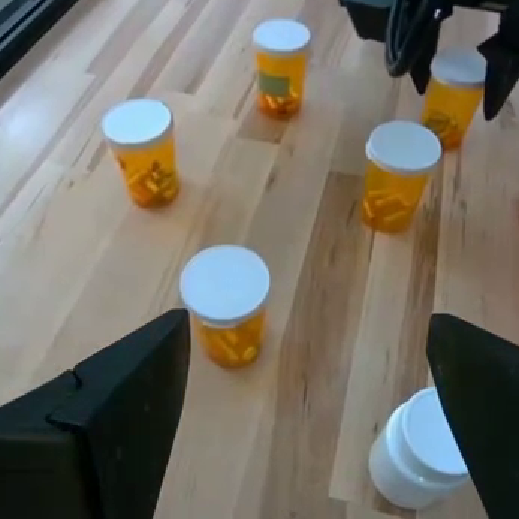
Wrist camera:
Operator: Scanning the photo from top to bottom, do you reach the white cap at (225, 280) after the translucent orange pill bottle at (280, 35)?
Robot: Yes
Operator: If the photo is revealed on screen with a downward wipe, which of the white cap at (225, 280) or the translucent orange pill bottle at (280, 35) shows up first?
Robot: The translucent orange pill bottle
